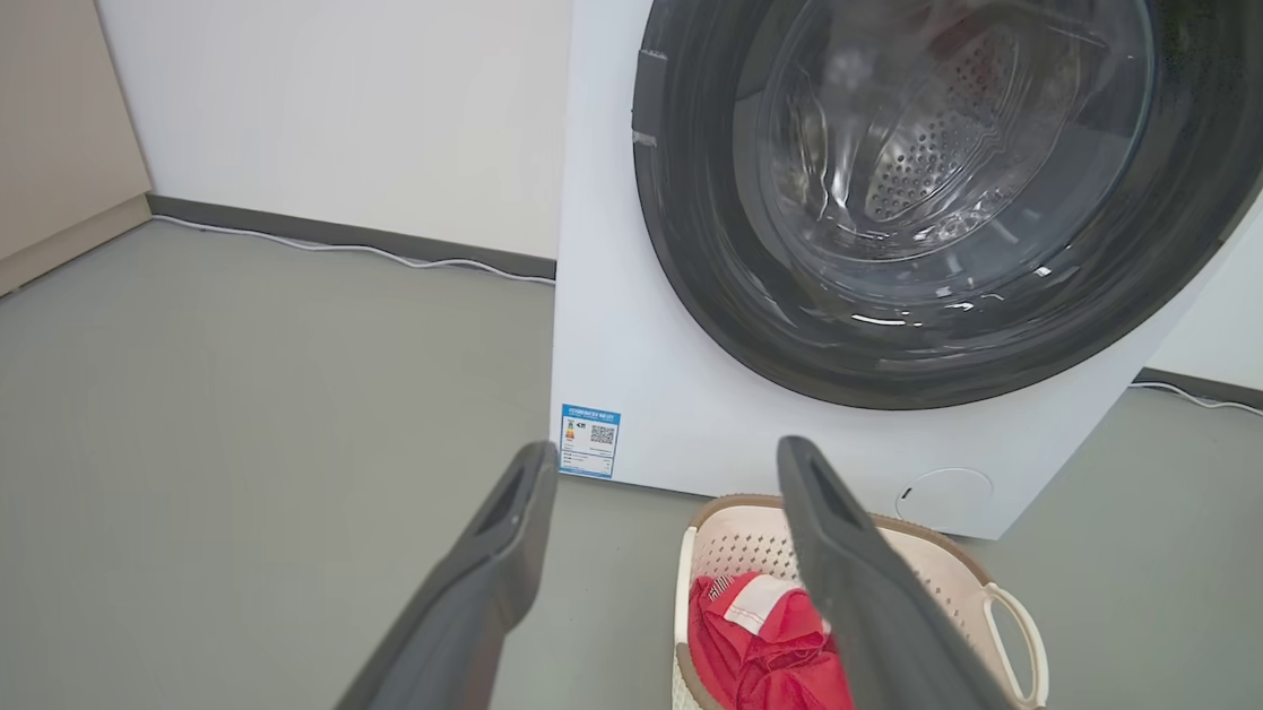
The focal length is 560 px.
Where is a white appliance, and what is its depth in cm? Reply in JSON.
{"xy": [910, 188], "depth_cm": 52.5}
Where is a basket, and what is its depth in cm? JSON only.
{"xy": [735, 540], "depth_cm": 59.8}
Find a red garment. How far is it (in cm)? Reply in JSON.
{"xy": [770, 674], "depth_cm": 49.1}
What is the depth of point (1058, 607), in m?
0.747
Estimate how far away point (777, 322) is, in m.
0.556
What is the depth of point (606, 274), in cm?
57.7
